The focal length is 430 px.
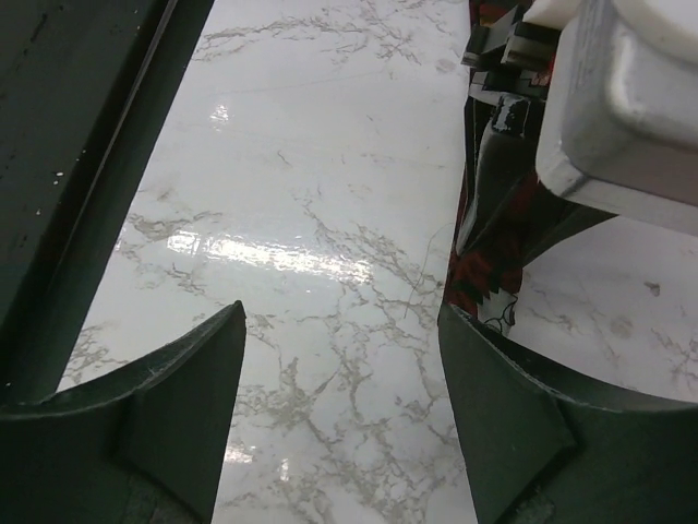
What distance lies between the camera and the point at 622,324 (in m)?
0.23

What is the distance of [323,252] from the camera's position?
23.8 cm

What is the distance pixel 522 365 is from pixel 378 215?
0.16 m

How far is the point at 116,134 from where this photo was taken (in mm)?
263

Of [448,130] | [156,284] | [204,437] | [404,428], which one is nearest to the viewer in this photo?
[204,437]

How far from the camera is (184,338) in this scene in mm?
116

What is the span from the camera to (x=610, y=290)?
0.23m

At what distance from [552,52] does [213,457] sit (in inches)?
5.57

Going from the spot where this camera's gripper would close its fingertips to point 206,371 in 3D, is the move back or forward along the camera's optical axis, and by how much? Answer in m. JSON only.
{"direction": "back", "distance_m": 0.038}

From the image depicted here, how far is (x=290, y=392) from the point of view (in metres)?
0.21

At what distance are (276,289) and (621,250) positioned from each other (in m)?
0.20

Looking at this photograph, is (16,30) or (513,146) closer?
(513,146)

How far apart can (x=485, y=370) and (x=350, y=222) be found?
0.15 m

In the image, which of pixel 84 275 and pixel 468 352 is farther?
pixel 84 275

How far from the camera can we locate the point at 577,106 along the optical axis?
0.210 feet

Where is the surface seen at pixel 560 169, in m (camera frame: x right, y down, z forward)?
(0.035, -0.015, 0.070)

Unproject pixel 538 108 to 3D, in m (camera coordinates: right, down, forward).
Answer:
(0.050, -0.041, 0.111)

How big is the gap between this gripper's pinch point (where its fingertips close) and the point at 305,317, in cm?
8.0

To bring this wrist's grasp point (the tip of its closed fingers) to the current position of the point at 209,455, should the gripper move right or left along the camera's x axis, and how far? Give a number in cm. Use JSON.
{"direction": "left", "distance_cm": 3.5}

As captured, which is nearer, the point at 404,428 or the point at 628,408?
the point at 628,408

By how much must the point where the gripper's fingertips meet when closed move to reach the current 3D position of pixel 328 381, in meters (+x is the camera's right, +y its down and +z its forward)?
(-0.007, 0.039, 0.066)

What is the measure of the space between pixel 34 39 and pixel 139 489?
32.3cm

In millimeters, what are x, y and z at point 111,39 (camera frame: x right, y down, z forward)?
(-157, -149, 282)

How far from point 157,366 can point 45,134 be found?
0.23m

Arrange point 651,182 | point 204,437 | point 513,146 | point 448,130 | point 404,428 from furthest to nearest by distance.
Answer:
point 448,130 > point 404,428 > point 513,146 > point 204,437 > point 651,182

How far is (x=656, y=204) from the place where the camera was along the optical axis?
0.229ft

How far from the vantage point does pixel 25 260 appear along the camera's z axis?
230mm
